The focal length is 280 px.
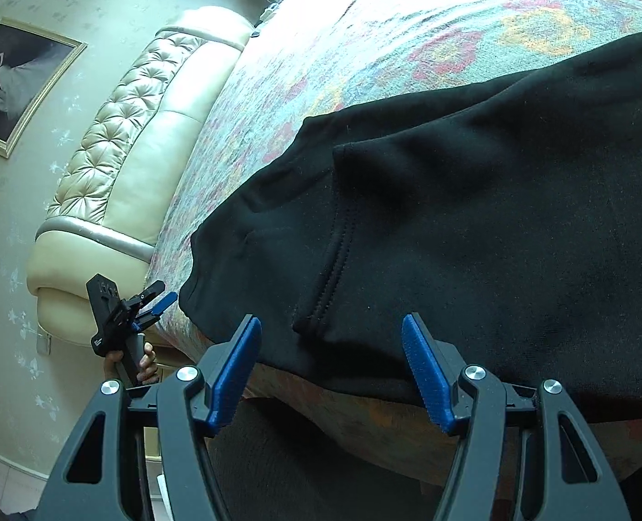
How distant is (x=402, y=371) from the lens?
0.431 feet

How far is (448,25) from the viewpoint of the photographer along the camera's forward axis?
0.655 ft

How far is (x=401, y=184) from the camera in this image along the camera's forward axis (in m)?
0.16

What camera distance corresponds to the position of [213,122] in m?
0.99

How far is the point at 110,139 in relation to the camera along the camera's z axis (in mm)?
942

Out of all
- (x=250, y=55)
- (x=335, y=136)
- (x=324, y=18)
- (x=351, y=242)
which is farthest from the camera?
(x=250, y=55)

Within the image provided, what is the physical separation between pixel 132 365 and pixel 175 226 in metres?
0.66

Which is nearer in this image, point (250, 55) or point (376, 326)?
point (376, 326)

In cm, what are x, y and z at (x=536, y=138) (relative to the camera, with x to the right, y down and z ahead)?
(10.2, -5.7, 9.4)

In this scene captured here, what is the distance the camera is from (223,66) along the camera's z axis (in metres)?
1.19

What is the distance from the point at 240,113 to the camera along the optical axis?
0.71m

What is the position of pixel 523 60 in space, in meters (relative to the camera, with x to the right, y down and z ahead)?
(0.158, -0.155, 0.131)

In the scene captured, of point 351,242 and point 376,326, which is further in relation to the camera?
point 351,242

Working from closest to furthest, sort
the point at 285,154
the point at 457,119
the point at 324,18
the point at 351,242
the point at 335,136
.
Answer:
the point at 457,119, the point at 351,242, the point at 335,136, the point at 285,154, the point at 324,18

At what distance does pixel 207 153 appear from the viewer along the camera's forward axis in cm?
85.8

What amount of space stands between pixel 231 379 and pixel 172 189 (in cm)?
120.3

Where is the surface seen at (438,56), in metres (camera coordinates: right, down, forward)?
(0.114, -0.200, 0.203)

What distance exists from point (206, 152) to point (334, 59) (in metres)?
0.66

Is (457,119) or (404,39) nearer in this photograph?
(457,119)

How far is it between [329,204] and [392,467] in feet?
0.69

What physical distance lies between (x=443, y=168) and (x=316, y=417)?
8.31 inches

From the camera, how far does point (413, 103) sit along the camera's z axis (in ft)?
0.57

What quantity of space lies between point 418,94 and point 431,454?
244mm
